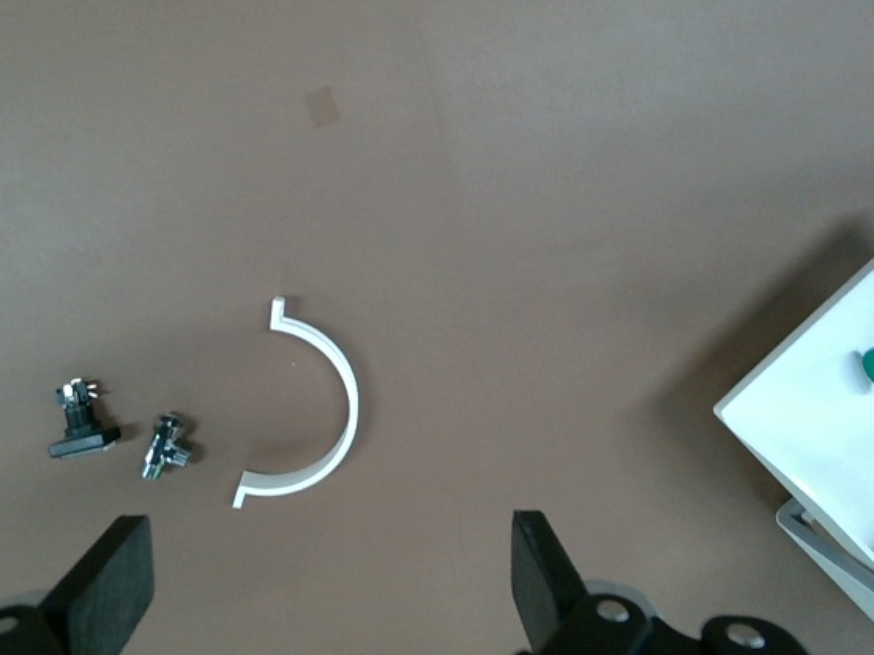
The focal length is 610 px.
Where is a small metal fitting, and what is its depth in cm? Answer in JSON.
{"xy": [163, 447], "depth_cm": 54.9}
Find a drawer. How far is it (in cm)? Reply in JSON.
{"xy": [811, 431], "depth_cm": 49.6}
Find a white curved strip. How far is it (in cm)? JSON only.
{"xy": [351, 409], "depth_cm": 54.6}
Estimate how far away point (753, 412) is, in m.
0.48
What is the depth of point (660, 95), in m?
0.52
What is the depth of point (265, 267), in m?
0.54
